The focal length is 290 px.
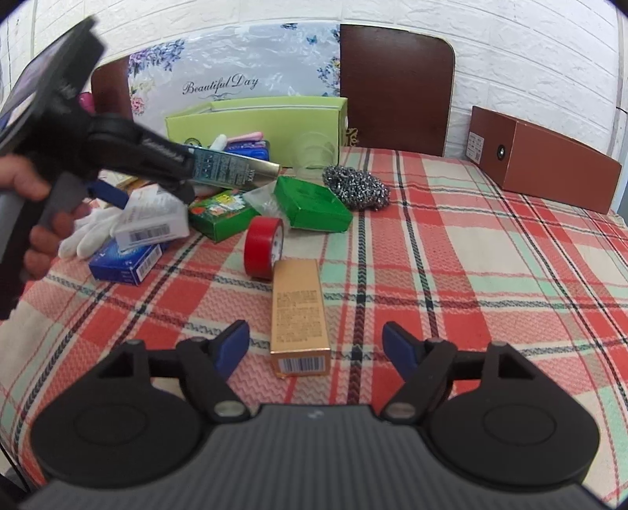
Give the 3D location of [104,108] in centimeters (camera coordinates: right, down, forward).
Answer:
(-54.7, -38.3, 53.5)

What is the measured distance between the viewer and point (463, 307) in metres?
0.195

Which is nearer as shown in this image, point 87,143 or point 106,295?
point 87,143

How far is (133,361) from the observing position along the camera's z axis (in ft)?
0.230

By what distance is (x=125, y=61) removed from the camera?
18.23 inches

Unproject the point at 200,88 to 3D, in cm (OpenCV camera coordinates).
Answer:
(-23.6, -34.5, 49.6)

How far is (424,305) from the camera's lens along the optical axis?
19.9cm

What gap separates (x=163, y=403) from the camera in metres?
0.053

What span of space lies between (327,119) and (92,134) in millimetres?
297

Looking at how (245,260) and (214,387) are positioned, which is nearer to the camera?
(214,387)

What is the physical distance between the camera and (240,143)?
13.47 inches

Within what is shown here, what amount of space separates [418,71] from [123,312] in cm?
55.8

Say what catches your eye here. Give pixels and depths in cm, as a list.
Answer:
- red tape roll (263, 247): 19.9 cm
- steel scourer (355, 188): 29.6 cm
- blue box (126, 263): 19.8 cm
- gold box (300, 314): 16.1 cm
- brown box (546, 157): 31.9 cm

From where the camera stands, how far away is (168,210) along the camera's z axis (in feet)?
0.721

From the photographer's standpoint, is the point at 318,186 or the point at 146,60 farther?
the point at 146,60

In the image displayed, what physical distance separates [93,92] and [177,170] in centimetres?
70.7

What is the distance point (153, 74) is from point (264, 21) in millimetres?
270

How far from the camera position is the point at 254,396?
0.459 feet
